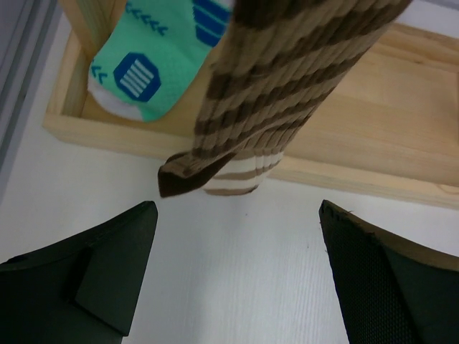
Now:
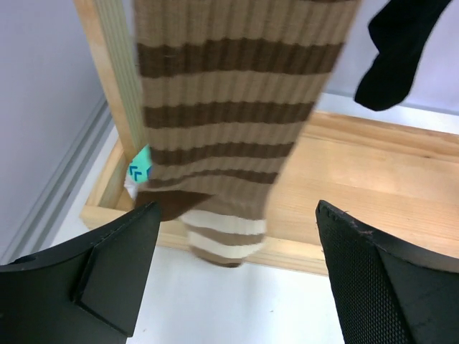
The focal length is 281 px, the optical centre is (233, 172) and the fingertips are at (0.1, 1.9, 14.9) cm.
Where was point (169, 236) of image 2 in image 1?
[153, 149]
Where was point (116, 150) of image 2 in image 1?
[72, 46]
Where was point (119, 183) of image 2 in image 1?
[81, 85]
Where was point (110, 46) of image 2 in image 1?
out of view
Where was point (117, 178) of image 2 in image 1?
[79, 79]
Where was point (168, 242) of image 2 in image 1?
[150, 153]
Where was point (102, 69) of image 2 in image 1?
out of view
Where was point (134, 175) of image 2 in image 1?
[98, 77]
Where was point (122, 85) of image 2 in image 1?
out of view
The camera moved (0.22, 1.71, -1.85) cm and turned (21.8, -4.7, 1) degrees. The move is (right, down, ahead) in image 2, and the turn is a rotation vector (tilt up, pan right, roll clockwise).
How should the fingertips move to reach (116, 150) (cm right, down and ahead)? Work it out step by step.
Match in image 1: (72, 46)
Lens distortion: small, but there's too little parallax to triangulate reliably
Estimated depth ≈ 34.9 cm
Right of the camera = (x - centre x) * depth / focal length = (116 - 233) * 34.9 / 281 = -14.5 cm
Down from the camera = (y - centre y) * depth / focal length = (150 - 172) * 34.9 / 281 = -2.7 cm
Offset = (right, down, depth) - fingertips = (-14.5, -2.7, 34.9) - (0.1, 1.9, 14.9) = (-14.6, -4.6, 20.0) cm
Would the fingertips close on that exact spot? no
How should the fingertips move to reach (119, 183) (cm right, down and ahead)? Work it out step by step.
Match in image 1: (81, 85)
Lens distortion: small
Without the rotation = (81, 85) rotated by (-21.8, 4.7, -1) degrees = (114, 198)
Parallax in y = 198 - 183 = 15 px
Pixels from centre = 198 - 172 = 26 px
Depth = (focal length * move down - pixels from centre * move ahead) / parallax = (281 * 1.71 - 26 * (-1.85)) / 15 = (480.51 - (-48.1)) / 15 = 528.61 / 15 = 35.2 cm
Right of the camera = (x - centre x) * depth / focal length = (119 - 233) * 35.2 / 281 = -14.3 cm
Down from the camera = (y - centre y) * depth / focal length = (183 - 172) * 35.2 / 281 = 1.4 cm
Offset = (right, down, depth) - fingertips = (-14.3, 1.4, 35.2) - (0.1, 1.9, 14.9) = (-14.4, -0.5, 20.3) cm
Would the fingertips close on that exact spot? no
